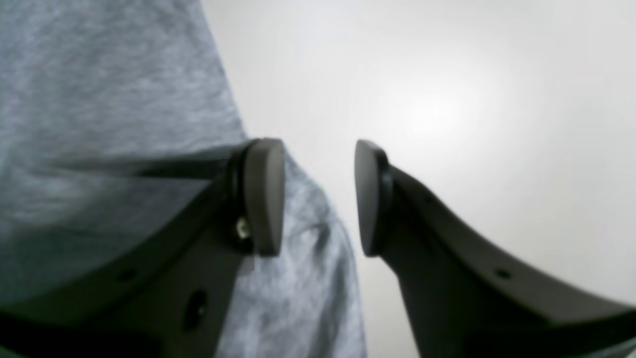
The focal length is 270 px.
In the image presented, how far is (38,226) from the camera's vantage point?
129 millimetres

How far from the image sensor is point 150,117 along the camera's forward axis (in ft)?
0.449

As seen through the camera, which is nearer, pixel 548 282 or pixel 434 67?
pixel 548 282

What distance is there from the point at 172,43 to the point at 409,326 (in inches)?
8.67

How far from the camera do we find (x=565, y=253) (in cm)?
20.9

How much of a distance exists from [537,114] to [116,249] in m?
0.272

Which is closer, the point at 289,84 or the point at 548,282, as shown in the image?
the point at 548,282

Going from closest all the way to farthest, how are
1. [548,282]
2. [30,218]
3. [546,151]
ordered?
[548,282]
[30,218]
[546,151]

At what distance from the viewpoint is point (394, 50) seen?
15.9 centimetres

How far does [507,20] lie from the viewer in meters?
0.174

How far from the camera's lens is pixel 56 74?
0.126m

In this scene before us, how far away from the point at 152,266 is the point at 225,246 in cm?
2.9

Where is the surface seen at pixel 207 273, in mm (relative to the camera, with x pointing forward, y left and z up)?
(75, 31, -26)

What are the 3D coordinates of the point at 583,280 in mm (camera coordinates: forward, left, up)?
(217, -214, -82)

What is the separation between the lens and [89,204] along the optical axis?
13.4 centimetres

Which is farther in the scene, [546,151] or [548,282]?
[546,151]

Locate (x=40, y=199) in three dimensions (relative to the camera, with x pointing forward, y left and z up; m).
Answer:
(0.128, 0.132, -0.010)

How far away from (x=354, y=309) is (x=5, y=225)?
18.6 cm

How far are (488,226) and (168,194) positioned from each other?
0.203 meters

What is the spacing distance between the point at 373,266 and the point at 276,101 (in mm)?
116

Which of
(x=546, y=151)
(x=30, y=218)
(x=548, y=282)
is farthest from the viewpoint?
(x=546, y=151)

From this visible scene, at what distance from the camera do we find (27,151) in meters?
0.125

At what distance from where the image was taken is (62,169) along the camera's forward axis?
0.423 ft
